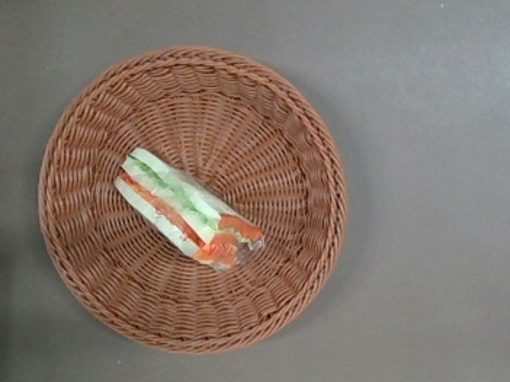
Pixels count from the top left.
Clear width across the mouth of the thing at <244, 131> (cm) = 27
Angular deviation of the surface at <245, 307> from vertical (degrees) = 45
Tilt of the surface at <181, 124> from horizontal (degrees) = 1
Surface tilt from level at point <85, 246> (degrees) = 55
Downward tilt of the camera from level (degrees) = 84
